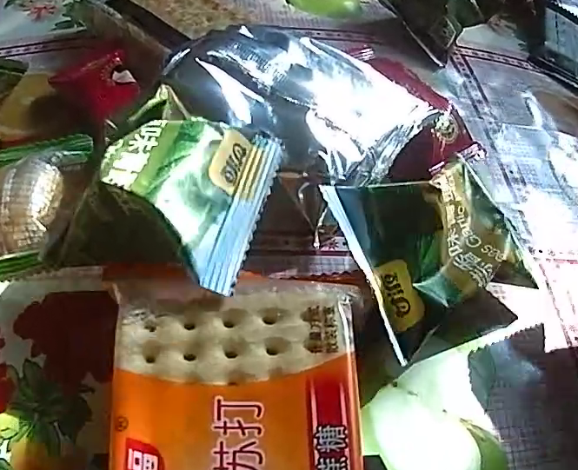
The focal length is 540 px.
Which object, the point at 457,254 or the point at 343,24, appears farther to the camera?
the point at 343,24

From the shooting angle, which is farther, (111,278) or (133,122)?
(133,122)

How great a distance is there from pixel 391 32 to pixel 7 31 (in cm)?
18.7

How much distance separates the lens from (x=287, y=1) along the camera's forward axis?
25.3 cm

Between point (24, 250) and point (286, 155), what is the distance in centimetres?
7.8

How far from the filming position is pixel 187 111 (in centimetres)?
15.2

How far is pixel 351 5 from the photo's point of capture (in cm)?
25.8

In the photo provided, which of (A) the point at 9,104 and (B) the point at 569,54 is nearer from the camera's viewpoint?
(A) the point at 9,104

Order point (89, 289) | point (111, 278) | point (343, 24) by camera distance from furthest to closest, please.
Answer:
1. point (343, 24)
2. point (89, 289)
3. point (111, 278)

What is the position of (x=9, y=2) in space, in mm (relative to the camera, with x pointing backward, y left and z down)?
(-246, 146, -136)

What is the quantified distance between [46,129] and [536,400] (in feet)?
0.627

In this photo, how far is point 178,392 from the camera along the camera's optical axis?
105mm

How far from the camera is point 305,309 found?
0.121m

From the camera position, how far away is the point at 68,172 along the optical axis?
150 millimetres

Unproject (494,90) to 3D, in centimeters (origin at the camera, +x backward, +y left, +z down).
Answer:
(-23.2, -9.6, -7.0)

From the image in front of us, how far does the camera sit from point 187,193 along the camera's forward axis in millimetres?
116

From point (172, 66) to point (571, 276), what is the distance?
0.150 meters

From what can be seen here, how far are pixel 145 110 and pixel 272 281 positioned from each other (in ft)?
0.213

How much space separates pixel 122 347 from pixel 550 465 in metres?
0.120

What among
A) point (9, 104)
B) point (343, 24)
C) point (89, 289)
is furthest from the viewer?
point (343, 24)

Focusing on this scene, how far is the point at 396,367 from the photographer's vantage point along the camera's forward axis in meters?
0.141

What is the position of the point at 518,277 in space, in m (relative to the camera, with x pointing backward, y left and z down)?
(-0.142, -0.065, 0.010)

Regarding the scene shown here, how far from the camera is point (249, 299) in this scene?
12.1 cm
